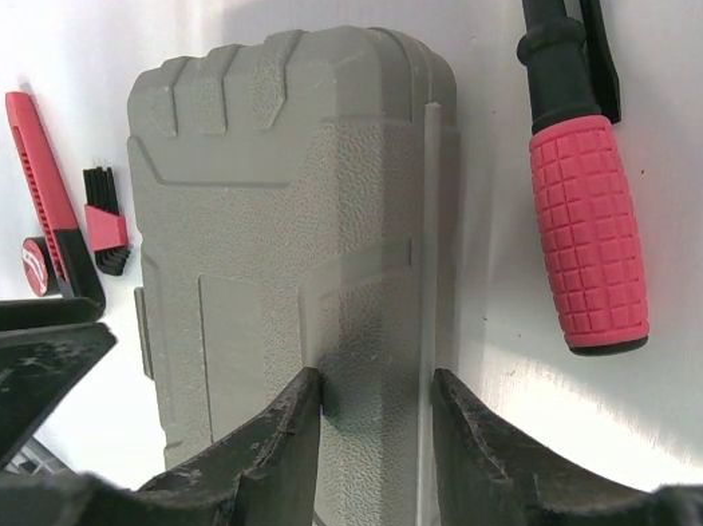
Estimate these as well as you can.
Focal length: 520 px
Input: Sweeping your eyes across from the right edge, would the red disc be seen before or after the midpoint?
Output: After.
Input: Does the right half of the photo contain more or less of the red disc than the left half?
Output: Less.
